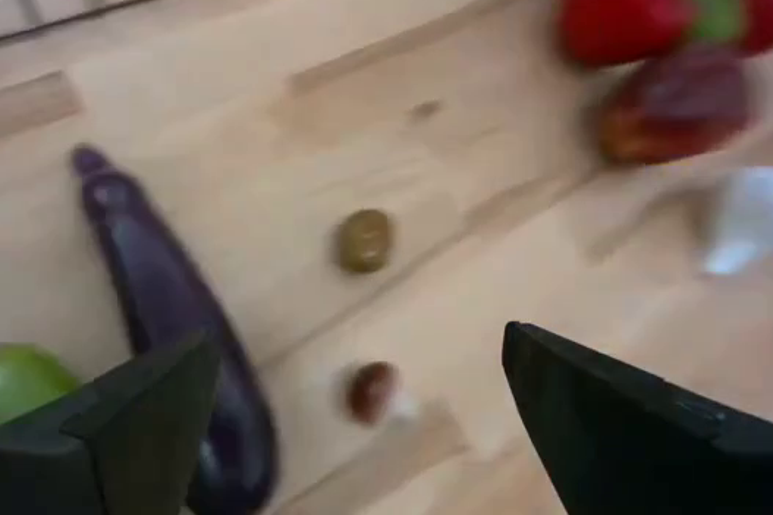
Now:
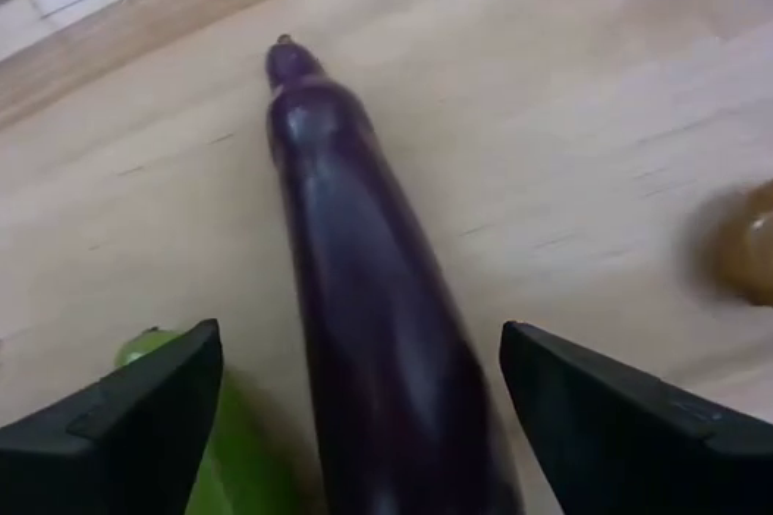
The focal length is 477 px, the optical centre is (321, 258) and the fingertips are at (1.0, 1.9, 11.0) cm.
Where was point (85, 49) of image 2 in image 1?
out of view
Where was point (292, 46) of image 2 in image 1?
[89, 149]
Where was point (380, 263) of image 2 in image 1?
[170, 277]
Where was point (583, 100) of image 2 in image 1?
[274, 178]
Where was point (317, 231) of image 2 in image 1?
[127, 257]
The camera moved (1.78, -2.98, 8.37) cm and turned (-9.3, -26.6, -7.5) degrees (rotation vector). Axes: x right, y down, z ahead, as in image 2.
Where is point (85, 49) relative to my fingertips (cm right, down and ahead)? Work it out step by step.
Match in image 1: out of view, so can't triangulate
Estimated depth ≈ 15.1 cm
Right of the camera = (x - centre x) · depth / focal length = (85 - 321) · 15.1 / 477 = -7.5 cm
Down from the camera = (y - centre y) · depth / focal length = (49 - 258) · 15.1 / 477 = -6.6 cm
Offset = (right, down, depth) - fingertips = (-7.5, -6.6, 15.1) - (1.0, 1.9, 11.0) = (-8.5, -8.5, 4.1) cm
Between the fingers? no
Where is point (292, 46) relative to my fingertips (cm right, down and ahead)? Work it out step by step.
Match in image 1: (89, 149)
Lens distortion: small
With the camera's turn undone = (89, 149) rotated by (9.3, 26.6, 7.5) degrees = (341, 64)
Disparity in x = 341 - 292 = 49 px
Pixels from centre = 341 - 321 = 20 px
Depth = (focal length · move right - pixels from centre · move ahead) / disparity = (477 · 1.78 - 20 · 8.37) / 49 = (849.06 - 167.4) / 49 = 681.66 / 49 = 13.9 cm
Right of the camera = (x - centre x) · depth / focal length = (292 - 321) · 13.9 / 477 = -0.8 cm
Down from the camera = (y - centre y) · depth / focal length = (46 - 258) · 13.9 / 477 = -6.2 cm
Offset = (right, down, depth) - fingertips = (-0.8, -6.2, 13.9) - (1.0, 1.9, 11.0) = (-1.8, -8.1, 2.9) cm
Between the fingers? no
